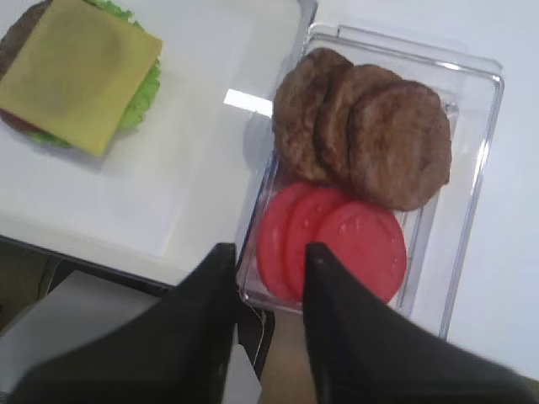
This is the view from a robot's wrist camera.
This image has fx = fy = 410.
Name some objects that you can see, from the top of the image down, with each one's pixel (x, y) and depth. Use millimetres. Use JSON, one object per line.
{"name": "brown burger patty", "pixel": [16, 37], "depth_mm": 282}
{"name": "yellow cheese slice", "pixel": [74, 79], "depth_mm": 277}
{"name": "clear plastic tray", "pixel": [469, 87], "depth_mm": 290}
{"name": "brown burger patty", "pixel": [297, 101], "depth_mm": 256}
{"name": "green lettuce leaf", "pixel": [134, 114], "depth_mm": 295}
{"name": "red tomato slice", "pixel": [12, 120], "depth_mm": 286}
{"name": "brown burger patty", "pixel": [330, 131], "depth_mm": 261}
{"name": "brown burger patty", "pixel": [400, 151], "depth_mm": 275}
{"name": "red tomato slice", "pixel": [309, 212], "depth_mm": 274}
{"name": "red tomato slice", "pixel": [273, 228], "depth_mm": 264}
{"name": "red tomato slice", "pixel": [367, 239], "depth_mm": 287}

